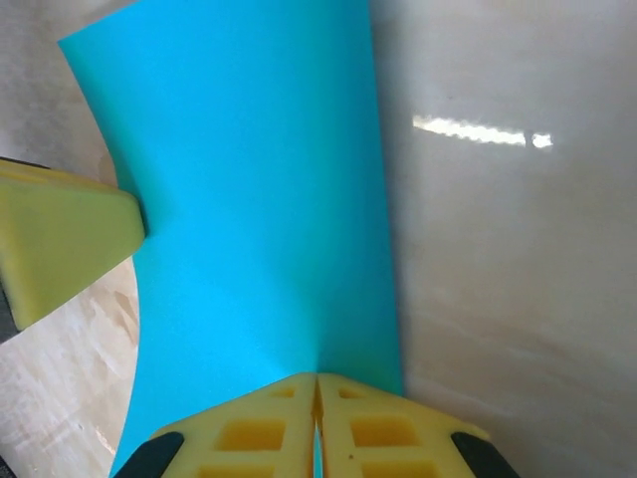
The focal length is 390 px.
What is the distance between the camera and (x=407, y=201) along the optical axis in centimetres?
6.7

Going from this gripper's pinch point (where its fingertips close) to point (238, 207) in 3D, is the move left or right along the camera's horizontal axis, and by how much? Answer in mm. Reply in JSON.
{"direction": "left", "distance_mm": 19}

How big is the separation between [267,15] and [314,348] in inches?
2.69

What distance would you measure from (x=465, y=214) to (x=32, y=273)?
8.3 cm

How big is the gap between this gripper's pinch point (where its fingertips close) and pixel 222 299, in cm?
3.4

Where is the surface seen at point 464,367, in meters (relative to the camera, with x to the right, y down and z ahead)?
(0.026, 0.022, 0.070)

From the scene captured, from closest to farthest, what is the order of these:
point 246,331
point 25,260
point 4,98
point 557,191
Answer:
point 557,191
point 25,260
point 246,331
point 4,98

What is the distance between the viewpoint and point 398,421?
7.0cm

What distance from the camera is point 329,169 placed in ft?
0.239

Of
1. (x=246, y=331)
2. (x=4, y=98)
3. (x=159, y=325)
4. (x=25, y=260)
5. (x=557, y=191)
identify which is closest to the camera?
(x=557, y=191)

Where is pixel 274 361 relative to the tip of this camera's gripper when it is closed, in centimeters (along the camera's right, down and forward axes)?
(-1.2, -0.6, 0.4)

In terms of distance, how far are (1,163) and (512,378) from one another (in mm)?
121

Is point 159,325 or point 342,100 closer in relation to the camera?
point 342,100

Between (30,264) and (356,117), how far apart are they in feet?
0.230

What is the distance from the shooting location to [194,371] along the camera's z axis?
4.79 inches

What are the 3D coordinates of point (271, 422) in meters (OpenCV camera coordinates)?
(-0.008, 0.032, 0.069)

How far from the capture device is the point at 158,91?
9.3 centimetres

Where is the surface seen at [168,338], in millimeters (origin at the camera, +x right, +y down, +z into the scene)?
(-48, 30, 125)

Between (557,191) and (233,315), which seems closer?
(557,191)

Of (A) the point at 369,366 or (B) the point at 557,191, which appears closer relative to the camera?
(B) the point at 557,191

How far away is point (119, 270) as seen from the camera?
0.133 meters

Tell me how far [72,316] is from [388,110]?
167mm

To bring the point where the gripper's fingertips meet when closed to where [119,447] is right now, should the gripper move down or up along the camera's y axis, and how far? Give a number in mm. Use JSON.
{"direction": "down", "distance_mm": 60}

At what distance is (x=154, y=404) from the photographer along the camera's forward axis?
0.145 metres

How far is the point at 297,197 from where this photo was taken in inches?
3.10

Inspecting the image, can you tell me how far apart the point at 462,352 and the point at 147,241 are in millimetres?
92

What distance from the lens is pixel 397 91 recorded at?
63 mm
